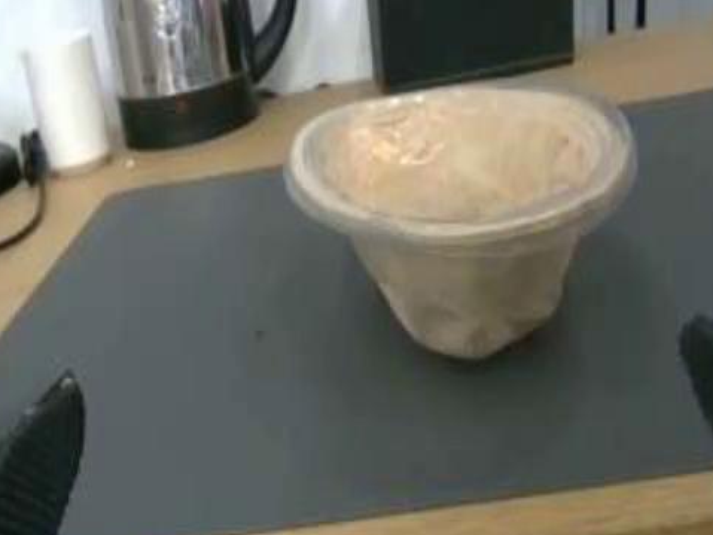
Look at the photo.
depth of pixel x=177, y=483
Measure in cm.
28.1
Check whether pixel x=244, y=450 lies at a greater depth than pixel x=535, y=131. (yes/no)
no
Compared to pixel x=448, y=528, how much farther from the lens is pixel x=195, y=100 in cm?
49.6
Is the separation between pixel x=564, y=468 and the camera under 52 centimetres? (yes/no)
yes
